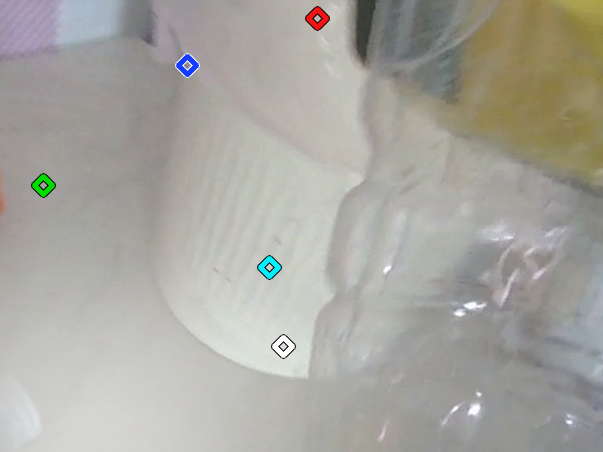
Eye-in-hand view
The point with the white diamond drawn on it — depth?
17.3 inches
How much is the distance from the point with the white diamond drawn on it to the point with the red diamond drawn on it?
9.4 inches
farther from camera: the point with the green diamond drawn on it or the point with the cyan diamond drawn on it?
The point with the green diamond drawn on it
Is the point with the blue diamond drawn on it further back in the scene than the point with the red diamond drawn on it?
Yes
